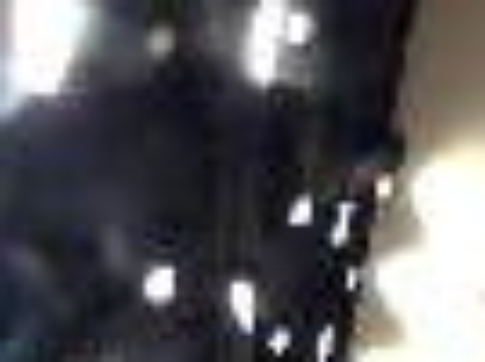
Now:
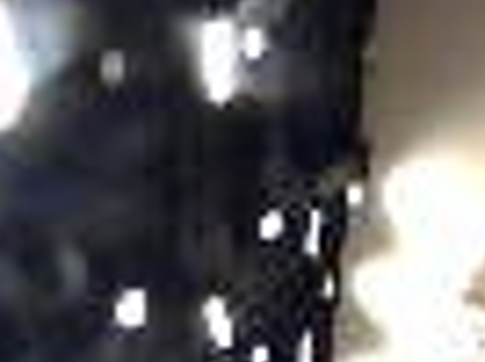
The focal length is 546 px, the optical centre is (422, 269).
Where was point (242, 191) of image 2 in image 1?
[274, 178]
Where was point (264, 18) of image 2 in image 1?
[309, 5]
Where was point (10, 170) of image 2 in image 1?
[45, 139]
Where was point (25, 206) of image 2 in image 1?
[56, 177]
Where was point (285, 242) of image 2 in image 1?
[314, 231]
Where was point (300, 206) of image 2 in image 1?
[330, 195]
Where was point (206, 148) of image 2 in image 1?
[242, 132]
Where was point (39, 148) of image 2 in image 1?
[77, 120]
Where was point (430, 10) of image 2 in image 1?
[471, 9]
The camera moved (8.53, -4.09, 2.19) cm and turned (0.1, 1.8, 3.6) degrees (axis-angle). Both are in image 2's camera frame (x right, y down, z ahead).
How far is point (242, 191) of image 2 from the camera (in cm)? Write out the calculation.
Same point in image 1: (274, 178)
Lens distortion: too large to triangulate
Depth by eye ≈ 505.7 cm
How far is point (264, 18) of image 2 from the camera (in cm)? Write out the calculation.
Same point in image 1: (309, 5)
Lens distortion: too large to triangulate
Depth by eye ≈ 454.2 cm
